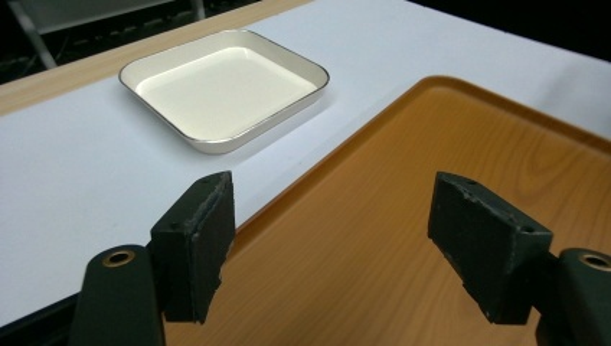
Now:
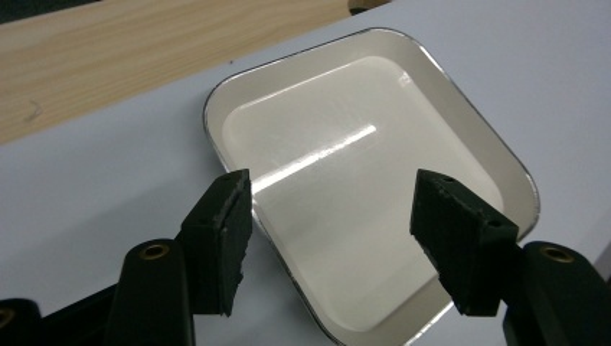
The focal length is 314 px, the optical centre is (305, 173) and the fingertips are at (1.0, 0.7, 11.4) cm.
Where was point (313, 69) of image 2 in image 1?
[191, 57]
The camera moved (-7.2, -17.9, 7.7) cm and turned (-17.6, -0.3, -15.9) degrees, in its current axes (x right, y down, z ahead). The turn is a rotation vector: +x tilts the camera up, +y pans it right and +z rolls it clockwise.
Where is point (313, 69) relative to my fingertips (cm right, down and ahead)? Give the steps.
Match in image 1: (191, 57)
Lens distortion: small
Without the rotation = (191, 57) rotated by (17.6, 0.3, 15.9) degrees = (228, -105)
Disparity in y = -105 - 69 = -174 px
Pixels from centre = -105 - 173 = -278 px
Depth = (focal length * move down - pixels from centre * move ahead) / disparity = (314 * (-17.9) - (-278) * 7.7) / (-174) = (-5620.6 - (-2140.6)) / (-174) = -3480 / (-174) = 20.0 cm
Right of the camera = (x - centre x) * depth / focal length = (313 - 305) * 20.0 / 314 = 0.5 cm
Down from the camera = (y - centre y) * depth / focal length = (69 - 173) * 20.0 / 314 = -6.6 cm
Offset = (right, down, depth) - fingertips = (0.5, -6.6, 20.0) - (1.0, 0.7, 11.4) = (-0.5, -7.3, 8.6) cm
Would the fingertips close on that exact spot? no
